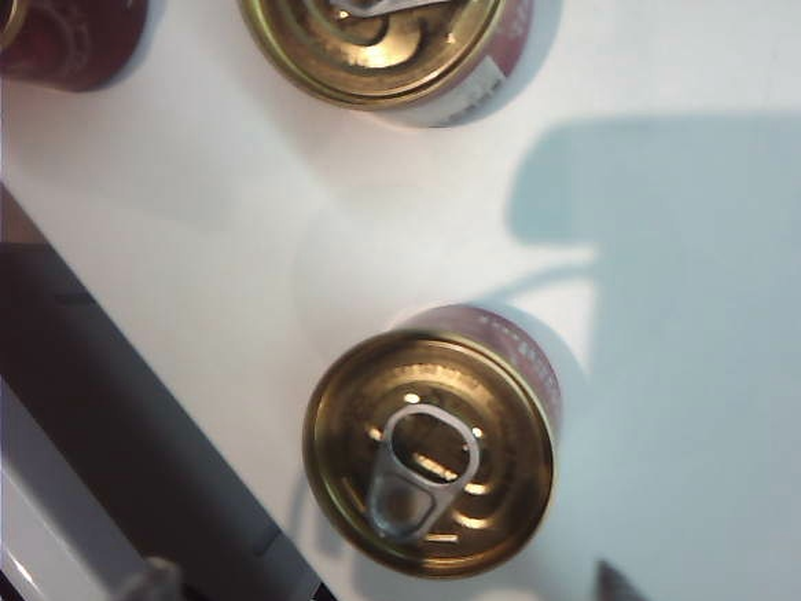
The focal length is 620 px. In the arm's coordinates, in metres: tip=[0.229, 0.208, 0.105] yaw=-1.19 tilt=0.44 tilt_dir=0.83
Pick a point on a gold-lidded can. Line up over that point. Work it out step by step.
Gold-lidded can: at (432, 422)
Where the gripper would land: (433, 495)
Error right in the picture ≈ -0.002 m
Error up in the picture ≈ 0.014 m
Picture right, in the arm's axes = (cos(yaw), sin(yaw)) = (cos(-1.19), sin(-1.19)) = (0.372, -0.928)
Picture up, in the arm's axes = (-sin(yaw), cos(yaw)) = (0.928, 0.372)
Move = error right × picture right + error up × picture up = -0.002 × (0.372, -0.928) + 0.014 × (0.928, 0.372) = (0.012, 0.007) m
Target = tip + move = (0.229, 0.208) + (0.012, 0.007) = (0.241, 0.215) m
Length of the move = √(0.012² + 0.007²) = 0.014 m
Already lined up (within 0.02 m)? 0.014 < 0.02, so yes
